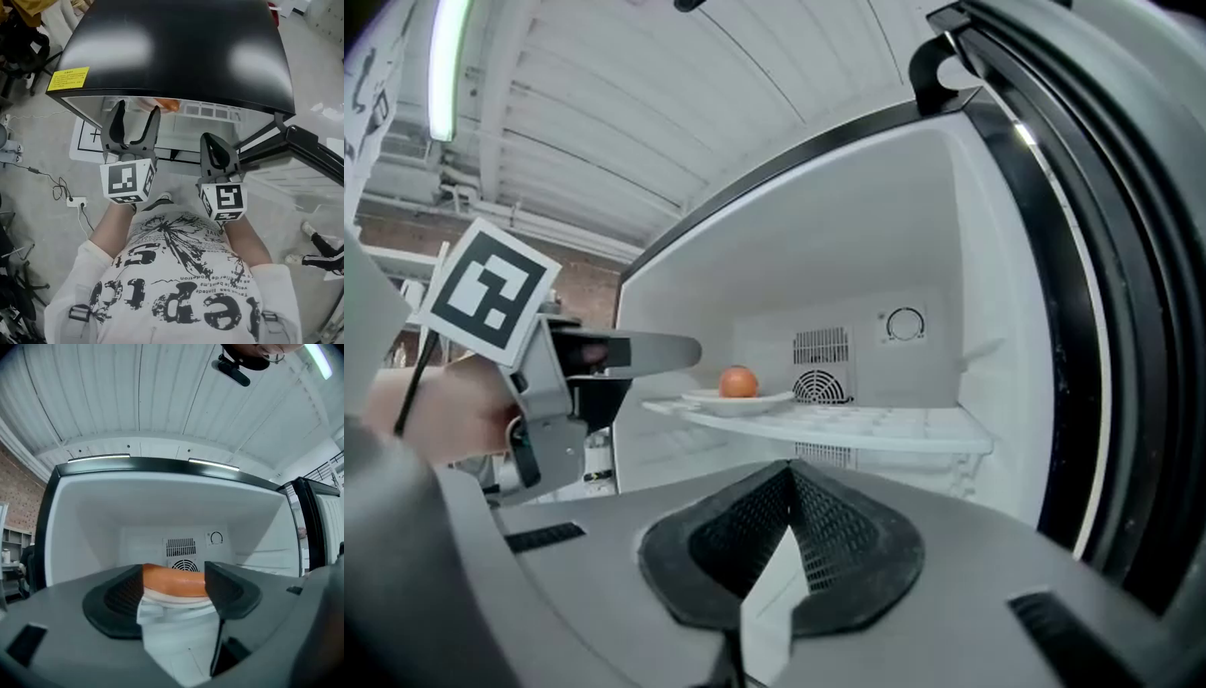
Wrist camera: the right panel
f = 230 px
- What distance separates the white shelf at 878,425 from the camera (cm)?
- It's about 13.7 centimeters away.
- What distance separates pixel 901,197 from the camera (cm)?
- It's about 12.0 centimeters away.
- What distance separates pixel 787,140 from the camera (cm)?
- It's about 134.3 centimeters away.
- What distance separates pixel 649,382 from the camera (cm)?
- It's about 29.5 centimeters away.
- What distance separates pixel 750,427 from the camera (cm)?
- It's about 15.8 centimeters away.
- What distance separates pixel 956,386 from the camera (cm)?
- It's about 20.8 centimeters away.
